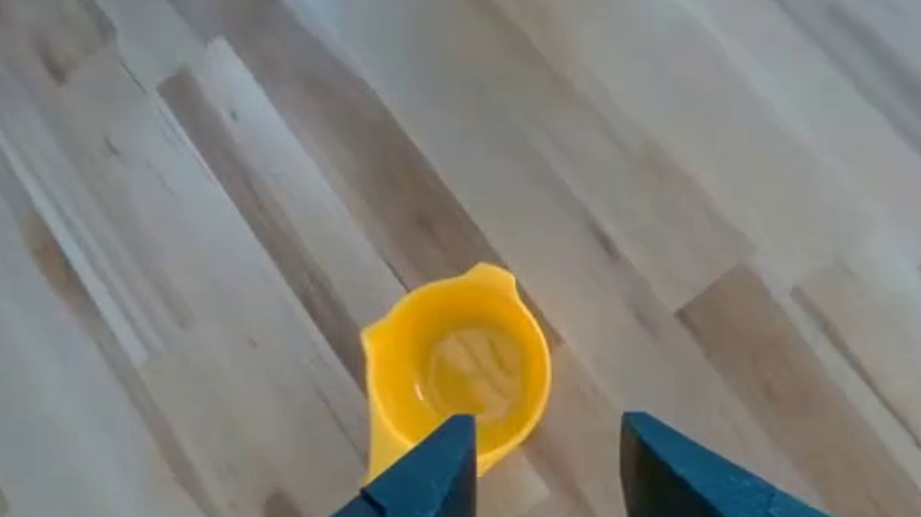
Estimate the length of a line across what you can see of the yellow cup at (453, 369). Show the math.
Real size ≈ 7.3 cm
Opposite edges: (368, 374), (549, 365)
Size in pixels = sqrt((549 - 368)^2 + (374 - 365)^2) = 181 px
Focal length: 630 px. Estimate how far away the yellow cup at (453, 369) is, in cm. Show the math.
Depth = focal length * real size / size in pixels = 630 * 7.3 / 181 = 25.4 cm
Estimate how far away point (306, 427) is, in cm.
29.1
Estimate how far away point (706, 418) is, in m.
0.264
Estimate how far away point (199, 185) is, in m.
0.311
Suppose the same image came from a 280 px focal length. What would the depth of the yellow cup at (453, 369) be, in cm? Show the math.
Depth = focal length * real size / size in pixels = 280 * 7.3 / 181 = 11.3 cm
